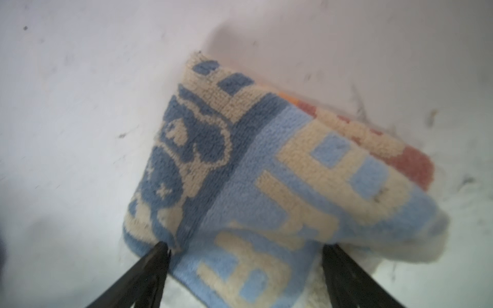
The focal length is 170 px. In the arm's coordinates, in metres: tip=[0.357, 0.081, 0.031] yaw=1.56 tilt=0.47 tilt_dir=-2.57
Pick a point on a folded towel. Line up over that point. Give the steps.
Folded towel: at (266, 165)
Spot straight below the gripper: (246, 250)
Gap right in the image ≈ 0.013 m
Gap up in the image ≈ 0.046 m
Image right, in the arm's axes = (cos(yaw), sin(yaw)) = (cos(1.56), sin(1.56)) = (0.011, 1.000)
Image up, in the arm's axes = (-sin(yaw), cos(yaw)) = (-1.000, 0.011)
Move = gap right * image right + gap up * image up = 0.013 * (0.011, 1.000) + 0.046 * (-1.000, 0.011) = (-0.046, 0.014) m
Goal = tip + move = (0.357, 0.081) + (-0.046, 0.014) = (0.311, 0.095) m
Distance to move = sqrt((-0.046)^2 + 0.014^2) = 0.048 m
Lined up before the move (within 0.02 m)? 0.048 >= 0.02, so no
